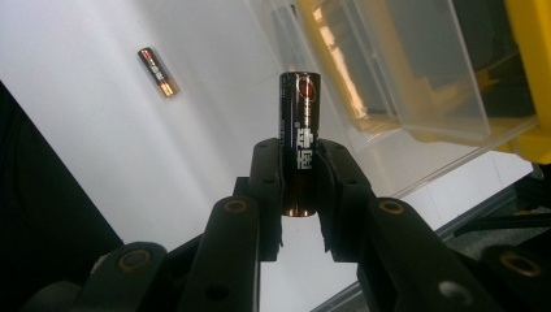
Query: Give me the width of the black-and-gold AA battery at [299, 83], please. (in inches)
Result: Roughly 0.6in.
